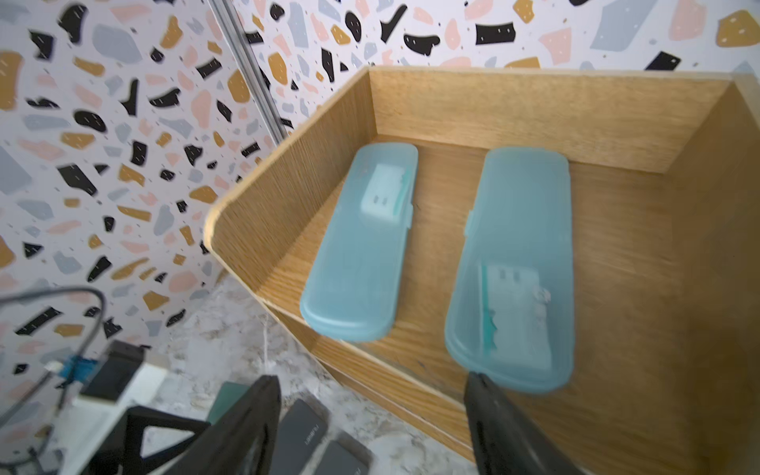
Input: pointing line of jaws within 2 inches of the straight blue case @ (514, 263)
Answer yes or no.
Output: No
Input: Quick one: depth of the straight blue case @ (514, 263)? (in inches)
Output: Approximately 7.9 inches
